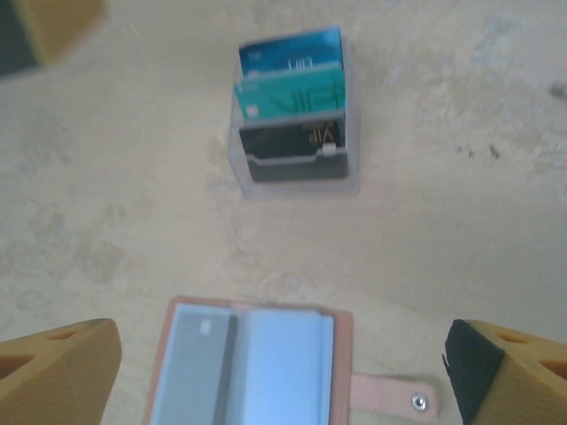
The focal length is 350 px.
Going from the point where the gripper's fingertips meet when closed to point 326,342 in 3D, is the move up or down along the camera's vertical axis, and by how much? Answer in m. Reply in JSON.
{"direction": "down", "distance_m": 0.061}

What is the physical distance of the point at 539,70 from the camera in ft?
0.951

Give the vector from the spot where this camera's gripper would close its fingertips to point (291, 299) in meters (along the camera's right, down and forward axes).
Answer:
(0.007, 0.038, 0.186)

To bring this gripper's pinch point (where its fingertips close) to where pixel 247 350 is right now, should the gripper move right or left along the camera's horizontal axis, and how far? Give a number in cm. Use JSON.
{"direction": "left", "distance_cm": 2.7}

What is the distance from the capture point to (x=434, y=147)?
0.959 ft

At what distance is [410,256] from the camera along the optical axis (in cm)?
26.4

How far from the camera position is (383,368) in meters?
0.240

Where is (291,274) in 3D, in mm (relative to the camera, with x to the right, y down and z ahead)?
(9, 53, 288)

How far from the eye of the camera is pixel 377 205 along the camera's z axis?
0.945 ft

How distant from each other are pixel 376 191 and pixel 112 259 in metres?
0.267

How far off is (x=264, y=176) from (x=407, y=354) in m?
0.181

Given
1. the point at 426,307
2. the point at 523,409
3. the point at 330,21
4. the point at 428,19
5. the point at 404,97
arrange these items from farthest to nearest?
1. the point at 330,21
2. the point at 428,19
3. the point at 404,97
4. the point at 426,307
5. the point at 523,409

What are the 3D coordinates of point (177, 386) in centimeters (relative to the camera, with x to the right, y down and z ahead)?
(-8.2, 13.9, 27.4)

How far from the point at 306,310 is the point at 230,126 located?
0.660 feet

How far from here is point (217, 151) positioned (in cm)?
36.6

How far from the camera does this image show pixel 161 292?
32.0 centimetres

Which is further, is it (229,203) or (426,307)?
(229,203)

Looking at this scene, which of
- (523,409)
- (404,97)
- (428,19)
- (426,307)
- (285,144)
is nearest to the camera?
(523,409)

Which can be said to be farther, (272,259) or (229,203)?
(229,203)

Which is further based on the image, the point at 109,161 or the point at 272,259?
the point at 109,161

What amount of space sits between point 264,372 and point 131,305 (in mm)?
149

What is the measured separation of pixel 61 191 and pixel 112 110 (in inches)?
4.80

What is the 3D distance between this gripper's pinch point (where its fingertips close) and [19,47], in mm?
155

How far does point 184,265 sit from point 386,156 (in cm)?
20.7

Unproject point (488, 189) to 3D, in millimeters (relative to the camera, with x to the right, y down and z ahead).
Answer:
(158, -16, 265)

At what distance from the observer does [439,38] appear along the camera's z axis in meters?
0.334

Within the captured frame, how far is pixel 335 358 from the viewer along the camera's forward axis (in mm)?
249
